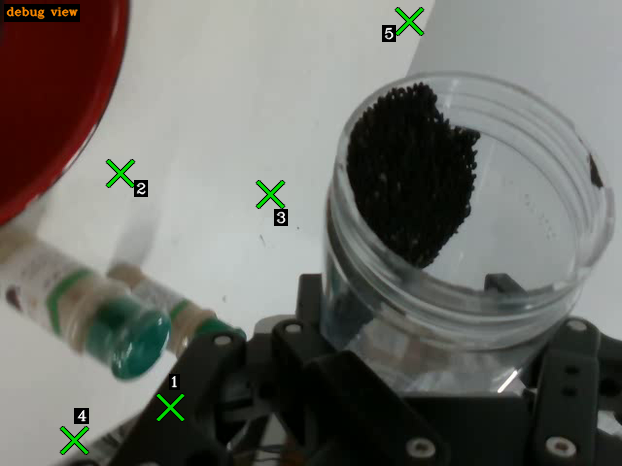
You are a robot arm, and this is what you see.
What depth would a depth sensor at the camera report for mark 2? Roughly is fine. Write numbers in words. three hundred seventy-two millimetres
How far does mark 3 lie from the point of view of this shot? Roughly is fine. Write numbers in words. five hundred seventy millimetres
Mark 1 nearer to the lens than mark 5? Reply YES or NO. YES
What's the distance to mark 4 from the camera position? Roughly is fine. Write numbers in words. four hundred fifty millimetres
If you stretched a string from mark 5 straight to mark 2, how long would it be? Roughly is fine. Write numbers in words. four hundred fifty-eight millimetres
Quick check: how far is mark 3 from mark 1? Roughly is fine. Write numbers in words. four hundred sixty-four millimetres
